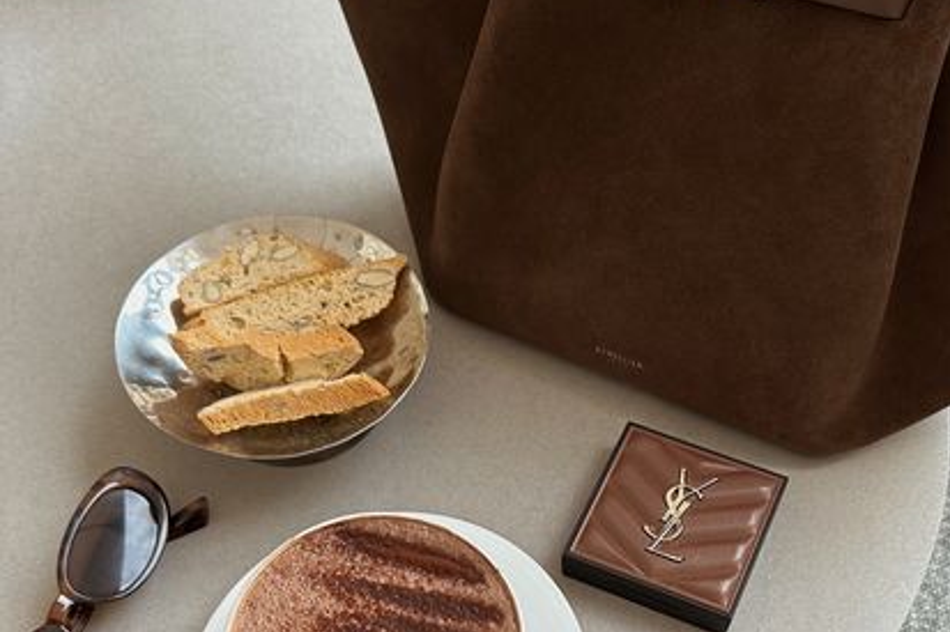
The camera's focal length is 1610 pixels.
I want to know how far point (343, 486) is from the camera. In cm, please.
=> 67.3
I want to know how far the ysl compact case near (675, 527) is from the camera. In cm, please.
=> 64.0
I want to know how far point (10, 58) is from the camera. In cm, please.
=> 83.1
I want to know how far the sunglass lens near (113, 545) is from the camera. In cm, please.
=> 64.0
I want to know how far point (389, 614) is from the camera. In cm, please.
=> 59.1
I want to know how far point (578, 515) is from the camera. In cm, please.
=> 66.1
